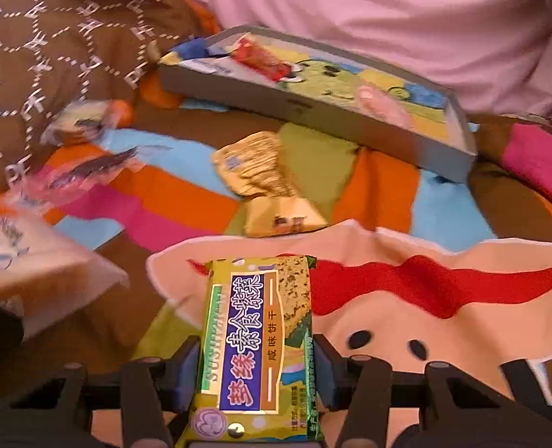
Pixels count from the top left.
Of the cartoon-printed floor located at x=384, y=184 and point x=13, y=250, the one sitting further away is the cartoon-printed floor located at x=384, y=184.
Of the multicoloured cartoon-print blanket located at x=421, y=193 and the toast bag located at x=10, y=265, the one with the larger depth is the multicoloured cartoon-print blanket.
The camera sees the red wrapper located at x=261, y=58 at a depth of 15.6 inches.
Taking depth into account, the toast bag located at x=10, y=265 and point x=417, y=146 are 13.0 inches apart.
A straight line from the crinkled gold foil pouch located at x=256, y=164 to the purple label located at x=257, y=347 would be 7.8 inches long.
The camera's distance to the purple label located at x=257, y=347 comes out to 5.0 inches.
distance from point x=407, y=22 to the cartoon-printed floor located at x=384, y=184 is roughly 13.5 inches
